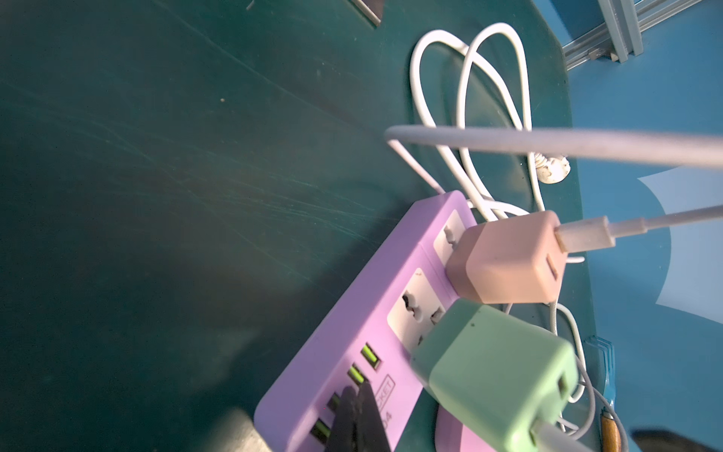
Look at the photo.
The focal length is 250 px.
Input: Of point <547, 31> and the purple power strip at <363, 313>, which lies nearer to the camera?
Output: purple power strip at <363, 313>
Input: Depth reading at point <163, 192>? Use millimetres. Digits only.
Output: 91
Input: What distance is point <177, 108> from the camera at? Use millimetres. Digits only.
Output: 95
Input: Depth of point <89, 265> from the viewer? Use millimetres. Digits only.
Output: 78
